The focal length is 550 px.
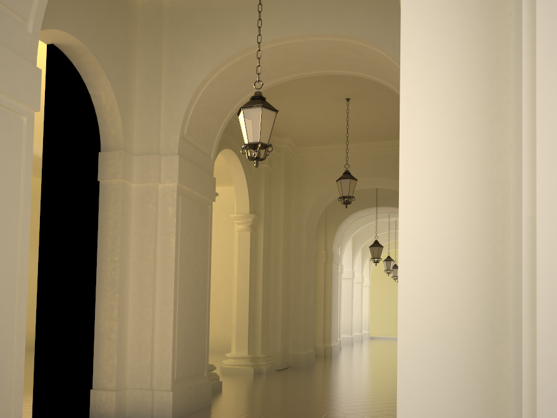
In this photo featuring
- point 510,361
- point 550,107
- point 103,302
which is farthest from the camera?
point 103,302

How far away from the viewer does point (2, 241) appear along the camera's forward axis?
4.95 metres

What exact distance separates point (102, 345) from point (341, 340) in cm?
1885

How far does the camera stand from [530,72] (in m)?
2.55

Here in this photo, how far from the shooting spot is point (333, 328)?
67.9 feet

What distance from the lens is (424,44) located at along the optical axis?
122 inches

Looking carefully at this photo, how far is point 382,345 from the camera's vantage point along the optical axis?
1116 inches

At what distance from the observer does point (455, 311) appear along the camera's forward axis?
109 inches

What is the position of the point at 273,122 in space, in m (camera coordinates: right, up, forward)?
(-0.06, 0.98, 6.48)

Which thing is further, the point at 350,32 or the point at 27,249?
the point at 350,32

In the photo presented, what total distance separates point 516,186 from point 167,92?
6.95m

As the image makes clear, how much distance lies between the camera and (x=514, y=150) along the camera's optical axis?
2.74 m

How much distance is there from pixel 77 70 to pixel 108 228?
2273 mm

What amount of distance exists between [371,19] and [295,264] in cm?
945

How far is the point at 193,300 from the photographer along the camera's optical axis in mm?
8774

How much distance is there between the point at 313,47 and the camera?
8.68 m

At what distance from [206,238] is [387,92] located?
230 inches

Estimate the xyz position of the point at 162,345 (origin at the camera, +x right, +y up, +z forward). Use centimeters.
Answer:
(-176, -206, 803)

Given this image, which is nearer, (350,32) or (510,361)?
(510,361)

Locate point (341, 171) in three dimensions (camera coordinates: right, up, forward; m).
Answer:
(1.85, 1.08, 16.60)

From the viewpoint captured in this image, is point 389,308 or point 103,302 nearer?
point 103,302

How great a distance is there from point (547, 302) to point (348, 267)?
90.2ft

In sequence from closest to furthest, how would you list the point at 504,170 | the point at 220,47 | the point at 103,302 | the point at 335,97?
the point at 504,170 → the point at 103,302 → the point at 220,47 → the point at 335,97
